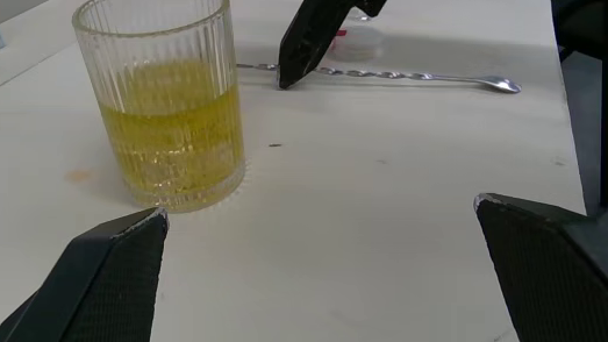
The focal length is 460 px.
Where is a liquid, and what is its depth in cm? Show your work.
Pixel: (178, 142)
Edges: (111, 145), (241, 129)
Size in the image = sqrt((241 - 111)**2 + (145 - 129)**2) = 131 px
True size ~ 6.4 cm
Distance from the camera = focal length * true size / size in the image = 460 * 6.4 / 131 = 22.5 cm
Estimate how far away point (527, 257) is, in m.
0.082
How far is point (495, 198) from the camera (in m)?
0.096
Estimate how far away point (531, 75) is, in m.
0.334
